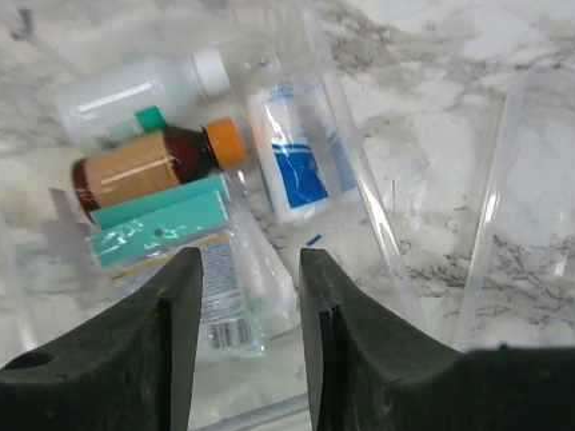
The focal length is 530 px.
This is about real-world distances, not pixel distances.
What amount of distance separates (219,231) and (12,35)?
0.647 ft

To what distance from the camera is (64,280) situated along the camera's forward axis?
342mm

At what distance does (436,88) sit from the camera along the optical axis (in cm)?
34.4

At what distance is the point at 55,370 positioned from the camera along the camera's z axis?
0.067 metres

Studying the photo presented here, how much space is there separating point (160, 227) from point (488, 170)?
212mm

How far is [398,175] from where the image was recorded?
0.343 m

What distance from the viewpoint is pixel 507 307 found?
1.130ft

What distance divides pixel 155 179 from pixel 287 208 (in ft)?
0.257

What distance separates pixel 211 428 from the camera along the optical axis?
0.343 meters

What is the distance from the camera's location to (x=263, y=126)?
1.019 feet

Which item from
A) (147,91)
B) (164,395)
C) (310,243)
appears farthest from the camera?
(310,243)

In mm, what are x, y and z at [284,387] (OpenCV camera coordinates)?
(-2, 111, 344)

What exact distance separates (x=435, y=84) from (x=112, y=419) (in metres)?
0.323

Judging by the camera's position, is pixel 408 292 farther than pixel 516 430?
Yes

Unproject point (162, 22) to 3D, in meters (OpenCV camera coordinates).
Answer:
(-0.083, -0.129, 0.341)

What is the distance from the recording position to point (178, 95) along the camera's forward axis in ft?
0.990

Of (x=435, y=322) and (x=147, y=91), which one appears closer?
(x=147, y=91)

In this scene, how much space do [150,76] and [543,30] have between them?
257mm

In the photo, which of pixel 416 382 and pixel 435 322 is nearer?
pixel 416 382

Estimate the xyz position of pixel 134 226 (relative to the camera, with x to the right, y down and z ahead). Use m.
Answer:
(-0.087, 0.006, 0.297)

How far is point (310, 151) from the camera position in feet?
1.030

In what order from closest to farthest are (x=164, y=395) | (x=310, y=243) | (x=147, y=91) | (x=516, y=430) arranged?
(x=516, y=430)
(x=164, y=395)
(x=147, y=91)
(x=310, y=243)

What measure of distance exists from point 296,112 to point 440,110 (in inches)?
3.92
